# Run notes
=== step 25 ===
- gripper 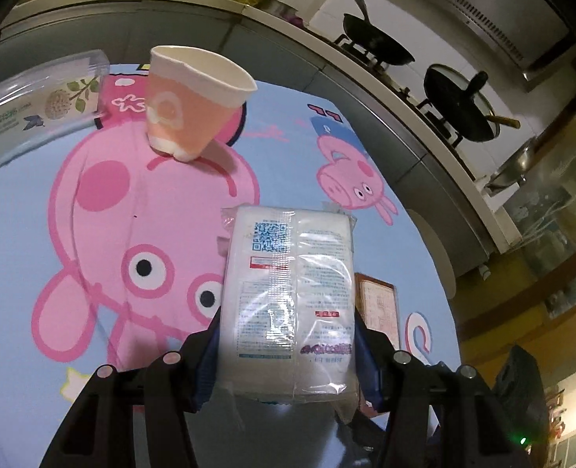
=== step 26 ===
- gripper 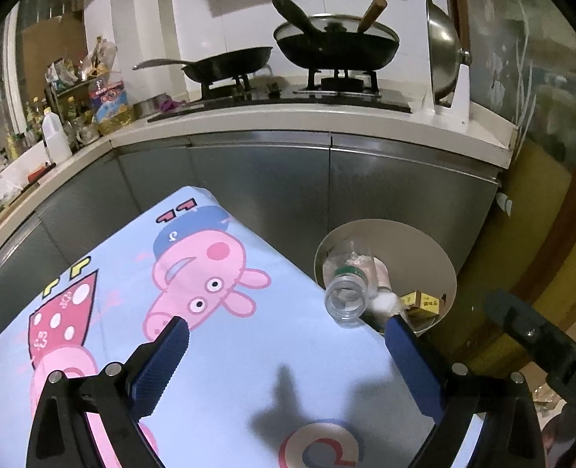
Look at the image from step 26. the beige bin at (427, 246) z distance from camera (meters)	0.351
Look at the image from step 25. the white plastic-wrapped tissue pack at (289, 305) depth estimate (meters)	0.106
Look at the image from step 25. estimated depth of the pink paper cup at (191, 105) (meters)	0.140
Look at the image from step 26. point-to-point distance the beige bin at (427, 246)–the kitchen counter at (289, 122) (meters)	0.339
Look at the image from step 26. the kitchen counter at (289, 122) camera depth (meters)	0.440
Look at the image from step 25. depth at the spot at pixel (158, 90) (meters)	0.134
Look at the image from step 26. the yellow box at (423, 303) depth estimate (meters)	0.270
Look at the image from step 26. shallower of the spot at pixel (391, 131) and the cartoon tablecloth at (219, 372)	cartoon tablecloth at (219, 372)
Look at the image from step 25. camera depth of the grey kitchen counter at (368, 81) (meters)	0.517
